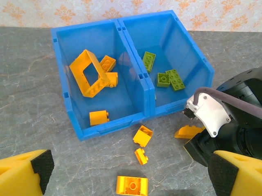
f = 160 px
* **the blue bin located at <110, 124> width, estimated:** 0.150 m
* **the blue bin located at <110, 124> long side:** 0.249 m
* **distance camera to the blue bin located at <110, 124>:** 0.323 m
